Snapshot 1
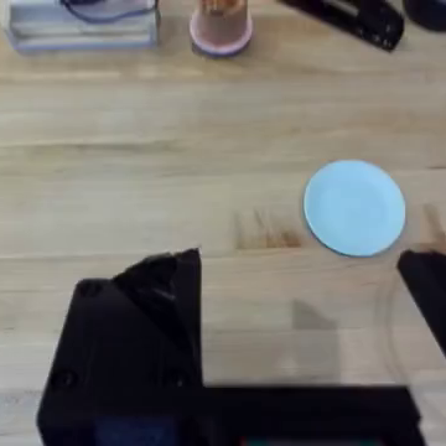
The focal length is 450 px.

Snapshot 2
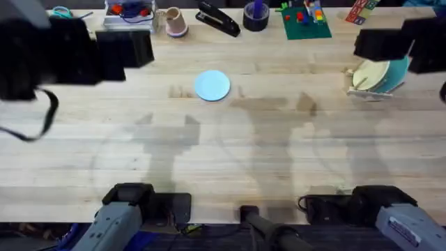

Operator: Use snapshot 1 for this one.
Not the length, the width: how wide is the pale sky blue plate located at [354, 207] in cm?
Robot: 11.6 centimeters
